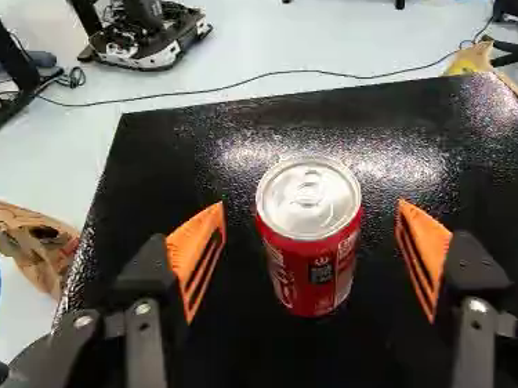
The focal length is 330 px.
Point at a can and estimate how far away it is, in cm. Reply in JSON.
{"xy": [308, 199], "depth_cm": 16.6}
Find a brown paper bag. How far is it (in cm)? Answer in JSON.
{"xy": [40, 242], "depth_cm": 81.4}
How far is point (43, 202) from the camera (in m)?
1.27
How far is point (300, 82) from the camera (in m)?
1.82
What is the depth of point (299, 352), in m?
0.21
